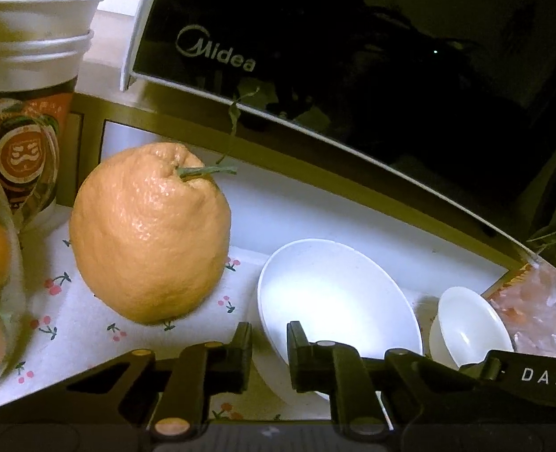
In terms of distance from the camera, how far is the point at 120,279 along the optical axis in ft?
0.465

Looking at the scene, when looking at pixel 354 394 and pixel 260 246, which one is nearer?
pixel 354 394

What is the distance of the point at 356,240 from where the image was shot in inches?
11.22

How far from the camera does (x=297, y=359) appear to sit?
10.3 cm

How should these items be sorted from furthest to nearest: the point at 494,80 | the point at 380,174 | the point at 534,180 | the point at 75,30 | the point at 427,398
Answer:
the point at 380,174
the point at 534,180
the point at 494,80
the point at 75,30
the point at 427,398

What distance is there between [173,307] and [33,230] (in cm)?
11.3

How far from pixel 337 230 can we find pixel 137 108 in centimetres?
18.3

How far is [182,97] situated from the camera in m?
0.219

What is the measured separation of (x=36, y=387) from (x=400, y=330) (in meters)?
0.217

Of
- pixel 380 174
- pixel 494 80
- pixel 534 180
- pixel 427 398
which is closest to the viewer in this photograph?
pixel 427 398

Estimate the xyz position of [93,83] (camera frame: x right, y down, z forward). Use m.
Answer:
(-0.129, -0.104, 0.193)

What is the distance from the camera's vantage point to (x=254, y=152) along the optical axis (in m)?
0.226

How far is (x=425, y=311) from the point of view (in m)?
0.308

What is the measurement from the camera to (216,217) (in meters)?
0.160

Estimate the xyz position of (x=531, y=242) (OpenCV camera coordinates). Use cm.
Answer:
(23.1, 0.9, 23.6)

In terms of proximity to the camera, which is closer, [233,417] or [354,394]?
[354,394]

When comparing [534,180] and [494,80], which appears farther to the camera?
[534,180]

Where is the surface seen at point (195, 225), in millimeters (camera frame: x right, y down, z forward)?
(-37, 0, 148)

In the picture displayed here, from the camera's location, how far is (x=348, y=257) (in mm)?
217

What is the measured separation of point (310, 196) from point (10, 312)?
214 millimetres

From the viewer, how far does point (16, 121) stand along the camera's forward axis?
122 mm

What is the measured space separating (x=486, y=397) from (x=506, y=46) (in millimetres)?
168

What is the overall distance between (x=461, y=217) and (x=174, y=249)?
279mm
